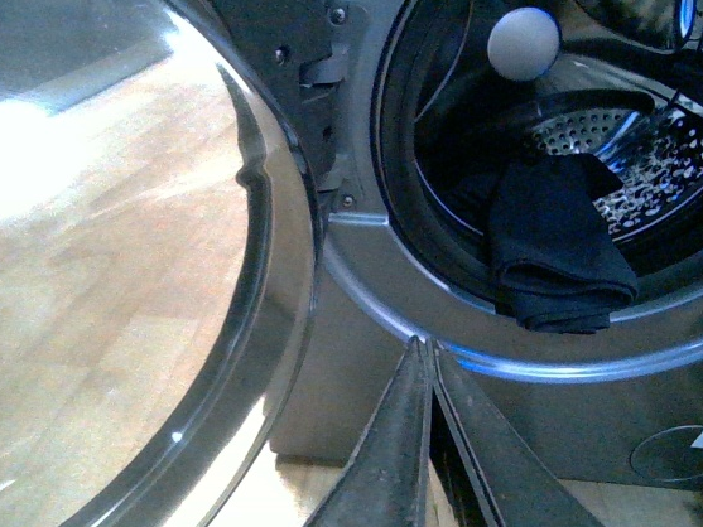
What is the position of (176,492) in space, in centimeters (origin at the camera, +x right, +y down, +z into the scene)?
(-9.9, 12.9, 28.5)

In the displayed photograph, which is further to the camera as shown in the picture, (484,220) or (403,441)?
(484,220)

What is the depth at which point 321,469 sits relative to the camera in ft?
2.190

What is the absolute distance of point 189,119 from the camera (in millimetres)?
252

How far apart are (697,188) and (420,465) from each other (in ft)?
1.784

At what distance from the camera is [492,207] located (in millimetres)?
539

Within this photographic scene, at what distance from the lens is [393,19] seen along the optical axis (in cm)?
35.2

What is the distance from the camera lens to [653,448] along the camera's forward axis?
57.9cm

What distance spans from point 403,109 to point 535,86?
19.27 inches

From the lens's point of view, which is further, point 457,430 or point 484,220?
point 484,220

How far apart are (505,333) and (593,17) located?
52.2 cm

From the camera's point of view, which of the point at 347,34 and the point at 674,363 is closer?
the point at 347,34

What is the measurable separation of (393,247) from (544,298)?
14.5 centimetres

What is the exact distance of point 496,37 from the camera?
743 millimetres

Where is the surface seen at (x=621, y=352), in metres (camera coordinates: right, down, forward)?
(0.276, 0.091, 0.503)

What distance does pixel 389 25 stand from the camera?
354 millimetres

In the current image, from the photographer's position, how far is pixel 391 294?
0.492m

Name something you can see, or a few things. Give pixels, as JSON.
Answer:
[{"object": "floor", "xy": [90, 269]}]
